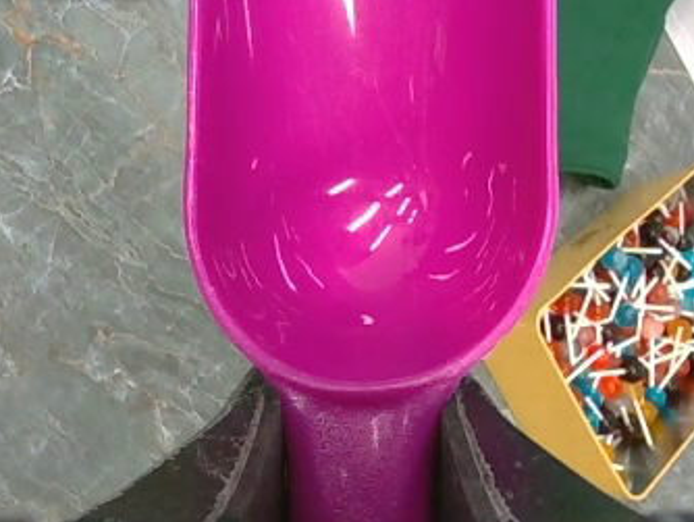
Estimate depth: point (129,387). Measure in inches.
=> Depth: 13.3 in.
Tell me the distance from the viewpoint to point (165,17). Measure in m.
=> Point (165,17) sits about 0.376 m away.
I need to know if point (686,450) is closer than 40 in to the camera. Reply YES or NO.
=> YES
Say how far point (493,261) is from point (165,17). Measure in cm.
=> approx 29.2 cm
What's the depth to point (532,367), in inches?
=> That's 15.9 in.
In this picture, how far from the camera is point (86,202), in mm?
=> About 342 mm from the camera.
